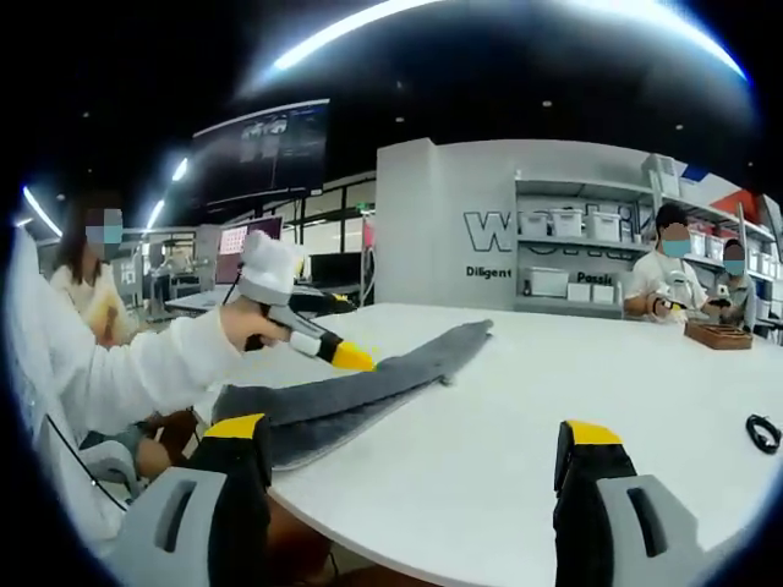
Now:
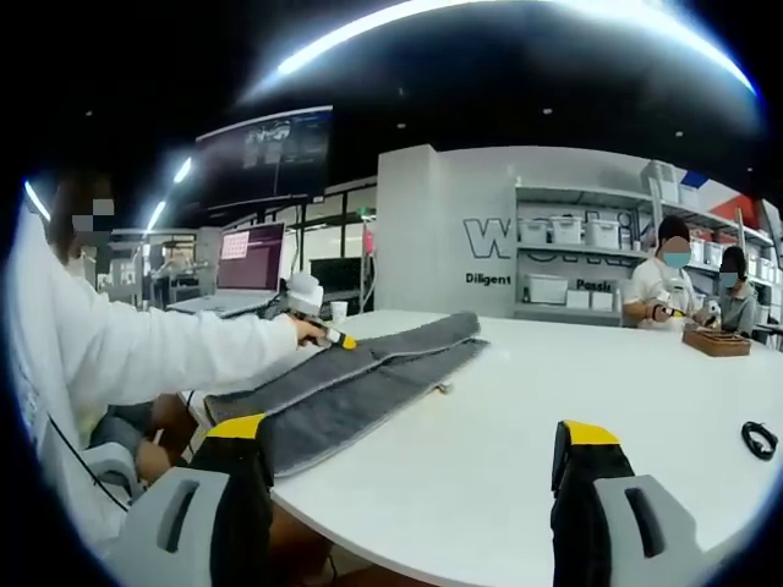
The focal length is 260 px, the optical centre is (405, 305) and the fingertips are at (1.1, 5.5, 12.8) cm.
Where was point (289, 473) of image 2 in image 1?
[288, 469]
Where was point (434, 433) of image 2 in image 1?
[438, 429]
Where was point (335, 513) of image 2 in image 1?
[337, 509]
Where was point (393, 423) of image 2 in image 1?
[394, 419]
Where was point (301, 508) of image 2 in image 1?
[300, 506]
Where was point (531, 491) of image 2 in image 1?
[534, 490]
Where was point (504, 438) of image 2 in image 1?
[509, 433]
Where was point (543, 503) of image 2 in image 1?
[546, 502]
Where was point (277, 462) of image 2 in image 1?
[275, 460]
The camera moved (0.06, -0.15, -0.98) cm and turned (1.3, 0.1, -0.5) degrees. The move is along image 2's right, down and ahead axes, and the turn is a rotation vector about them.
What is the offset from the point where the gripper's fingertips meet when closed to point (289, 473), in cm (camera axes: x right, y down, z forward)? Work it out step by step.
Same point in image 1: (288, 469)
Lens distortion: too large to triangulate
Estimated depth ≈ 21.0 cm
Right of the camera ≈ -12.2 cm
Down from the camera ≈ 17.7 cm
Offset = (right, down, depth) − fingertips = (-12.2, 17.7, 21.0) − (1.1, 5.5, 12.8) = (-13.3, 12.2, 8.2) cm
Between the fingers? no
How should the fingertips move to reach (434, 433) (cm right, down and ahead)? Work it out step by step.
Same point in image 1: (438, 429)
Lens distortion: small
Without the rotation = (438, 429) rotated by (-1.3, -0.1, 0.5) degrees = (437, 437)
Parallax in y = 437 − 433 = 4 px, too small to triangulate
Estimated depth ≈ 31.7 cm
Right of the camera ≈ 4.0 cm
Down from the camera ≈ 17.2 cm
Offset = (right, down, depth) − fingertips = (4.0, 17.2, 31.7) − (1.1, 5.5, 12.8) = (2.9, 11.7, 18.9) cm
Between the fingers? no
